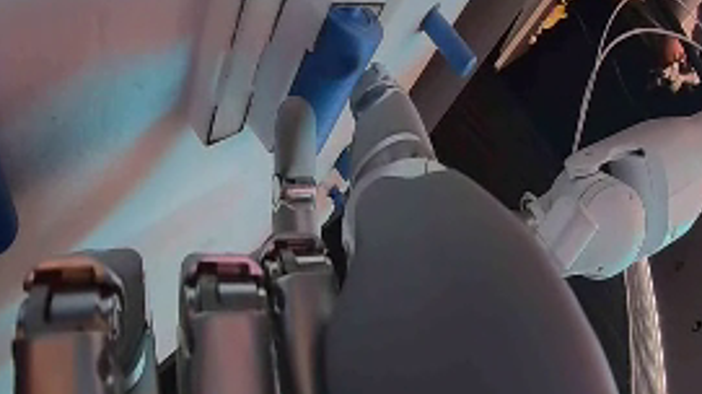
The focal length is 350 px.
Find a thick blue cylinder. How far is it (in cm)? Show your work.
Pixel: (348, 40)
Edge pixels: (304, 57), (352, 82)
Size in pixels = sqrt((352 - 304)**2 + (82 - 57)**2) = 54 px
Actual size ~ 1.9 cm
Distance from the camera = focal length * actual size / size in pixels = 350 * 1.9 / 54 = 12.3 cm
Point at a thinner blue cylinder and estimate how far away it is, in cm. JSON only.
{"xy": [439, 27], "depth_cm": 21.4}
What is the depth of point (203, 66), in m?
0.104
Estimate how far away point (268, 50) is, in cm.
11.1
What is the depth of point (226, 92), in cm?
11.0
